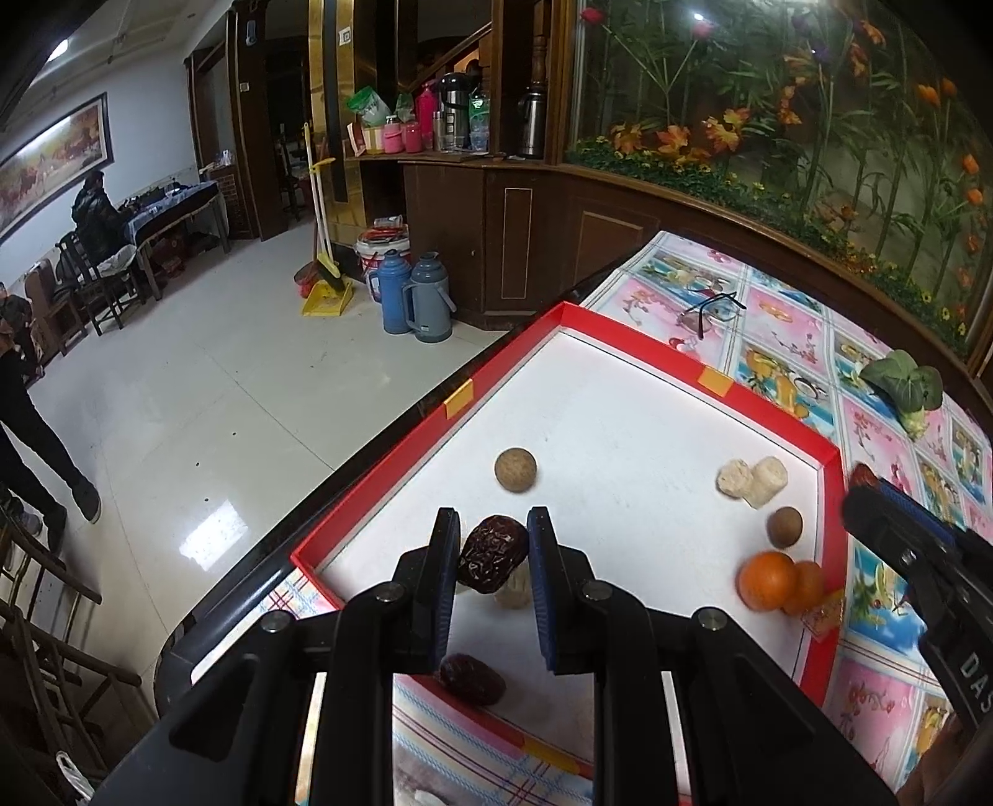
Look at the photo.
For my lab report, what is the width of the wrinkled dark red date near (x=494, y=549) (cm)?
1.8 centimetres
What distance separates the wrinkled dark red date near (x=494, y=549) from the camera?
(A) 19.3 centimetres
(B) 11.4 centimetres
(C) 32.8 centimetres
B
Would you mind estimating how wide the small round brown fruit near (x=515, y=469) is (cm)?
2.2 centimetres
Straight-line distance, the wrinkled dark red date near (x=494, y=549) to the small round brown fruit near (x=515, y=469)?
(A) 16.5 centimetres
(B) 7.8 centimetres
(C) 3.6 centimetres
B
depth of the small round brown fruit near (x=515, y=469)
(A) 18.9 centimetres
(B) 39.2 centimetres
A
